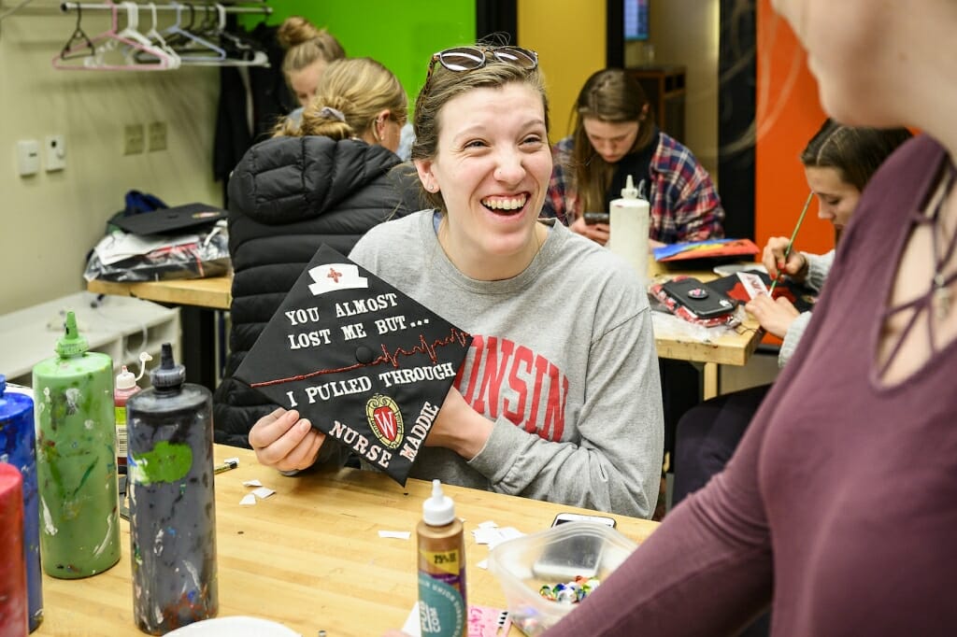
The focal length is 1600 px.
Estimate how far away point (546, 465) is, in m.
1.988
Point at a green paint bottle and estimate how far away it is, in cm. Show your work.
Location: (76, 460)
Endpoints: (72, 312), (79, 575)
Size in pixels = √((79 − 72)² + (575 − 312)²) = 263 px
Physical size ≈ 28.0 cm
Distance from the camera = focal length × physical size / size in pixels = 1600 × 28.0 / 263 = 170.3 cm
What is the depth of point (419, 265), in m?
2.171
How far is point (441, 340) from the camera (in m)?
1.970
